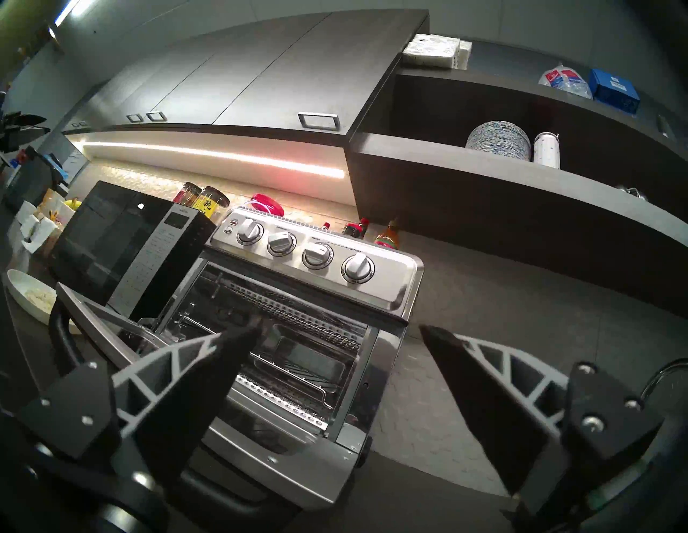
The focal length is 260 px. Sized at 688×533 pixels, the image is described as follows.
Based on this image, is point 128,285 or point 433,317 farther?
point 433,317

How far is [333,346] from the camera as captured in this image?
381 millimetres

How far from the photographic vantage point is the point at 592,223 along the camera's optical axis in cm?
48.4

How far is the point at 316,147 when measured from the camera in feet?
2.231

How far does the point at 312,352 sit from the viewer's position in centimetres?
38.7

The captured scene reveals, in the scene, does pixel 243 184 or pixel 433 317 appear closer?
pixel 433 317

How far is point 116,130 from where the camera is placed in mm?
1035

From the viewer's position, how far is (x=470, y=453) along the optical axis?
0.536m

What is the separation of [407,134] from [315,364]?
0.890 m

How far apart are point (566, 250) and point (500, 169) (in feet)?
0.978

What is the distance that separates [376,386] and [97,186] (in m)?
0.922

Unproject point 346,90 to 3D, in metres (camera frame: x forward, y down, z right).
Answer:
(0.683, -0.469, 0.014)

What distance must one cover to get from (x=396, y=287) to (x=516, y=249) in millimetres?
510

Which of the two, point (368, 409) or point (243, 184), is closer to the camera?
point (368, 409)

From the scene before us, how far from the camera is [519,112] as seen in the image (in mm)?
688

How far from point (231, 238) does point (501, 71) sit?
1.636 metres

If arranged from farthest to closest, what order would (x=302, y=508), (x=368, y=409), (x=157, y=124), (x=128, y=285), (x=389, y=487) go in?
(x=157, y=124), (x=128, y=285), (x=389, y=487), (x=368, y=409), (x=302, y=508)

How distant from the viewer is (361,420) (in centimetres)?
31.4

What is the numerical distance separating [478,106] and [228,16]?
7.810ft

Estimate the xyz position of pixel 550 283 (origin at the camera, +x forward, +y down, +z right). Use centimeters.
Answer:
(67.8, 6.8, 60.0)

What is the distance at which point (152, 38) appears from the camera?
218.8 centimetres

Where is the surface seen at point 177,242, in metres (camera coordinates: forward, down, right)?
(0.477, -0.034, -0.314)

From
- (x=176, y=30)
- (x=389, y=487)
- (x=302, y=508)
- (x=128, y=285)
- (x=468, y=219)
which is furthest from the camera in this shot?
(x=176, y=30)
